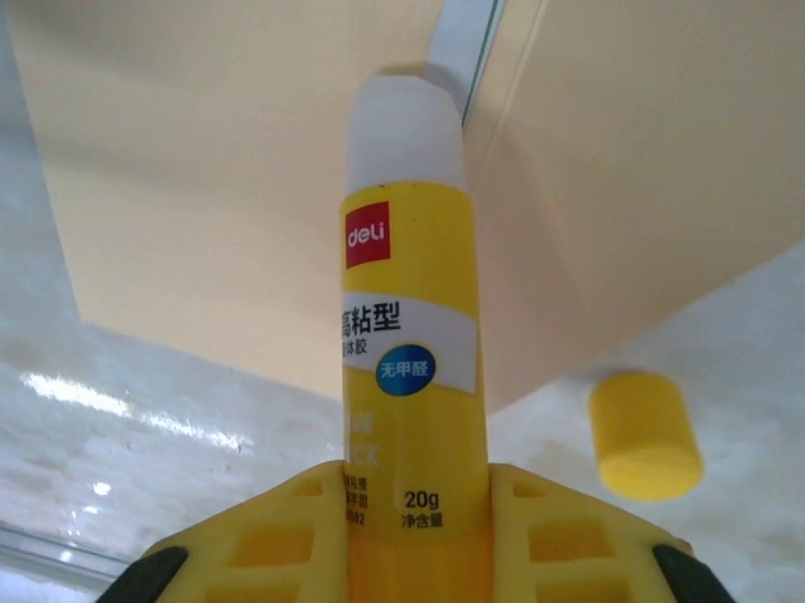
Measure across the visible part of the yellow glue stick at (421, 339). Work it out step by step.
Real size: about 2.3 cm
Endpoints: (342, 343), (478, 337)
Apparent size = sqrt((478 - 342)^2 + (343 - 337)^2) = 136 px
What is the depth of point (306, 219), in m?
0.12
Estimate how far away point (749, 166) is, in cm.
9.9
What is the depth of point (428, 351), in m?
0.08
